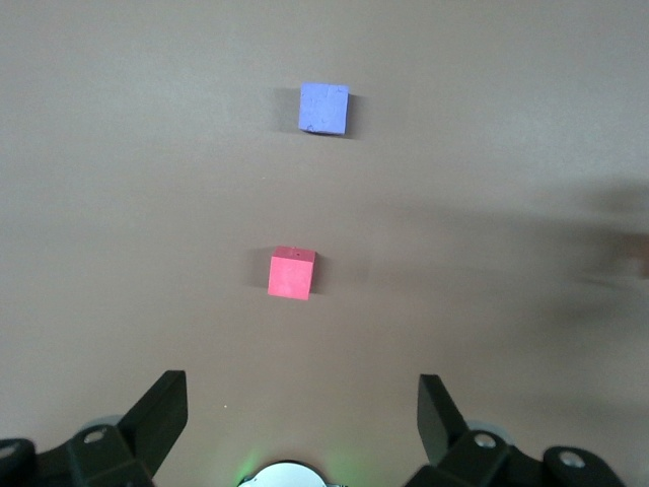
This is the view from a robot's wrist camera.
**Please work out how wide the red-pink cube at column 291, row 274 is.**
It's about 6.4 cm across.

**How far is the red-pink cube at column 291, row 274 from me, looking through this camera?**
56.8 cm, roughly.

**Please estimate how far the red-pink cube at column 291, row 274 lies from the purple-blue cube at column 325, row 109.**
It comes to 23.1 cm.

